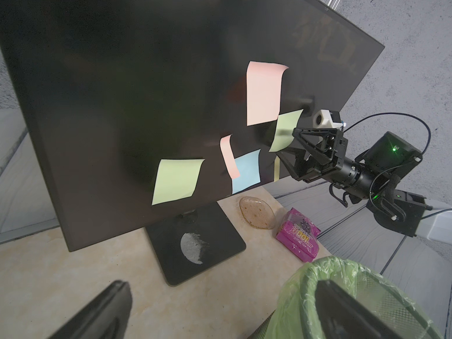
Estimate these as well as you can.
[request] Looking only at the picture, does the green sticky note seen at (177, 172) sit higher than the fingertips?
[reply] yes
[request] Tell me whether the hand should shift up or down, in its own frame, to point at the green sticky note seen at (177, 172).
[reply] down
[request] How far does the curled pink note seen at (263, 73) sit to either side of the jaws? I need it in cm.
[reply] 6.9 cm right
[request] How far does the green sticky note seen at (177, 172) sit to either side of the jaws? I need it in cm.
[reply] 5.7 cm left
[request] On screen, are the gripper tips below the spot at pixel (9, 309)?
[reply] no
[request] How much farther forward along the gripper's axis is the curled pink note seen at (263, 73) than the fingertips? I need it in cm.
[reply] about 23.9 cm
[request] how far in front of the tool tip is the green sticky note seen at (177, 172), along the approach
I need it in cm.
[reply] about 20.9 cm
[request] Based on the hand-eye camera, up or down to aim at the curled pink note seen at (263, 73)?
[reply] up
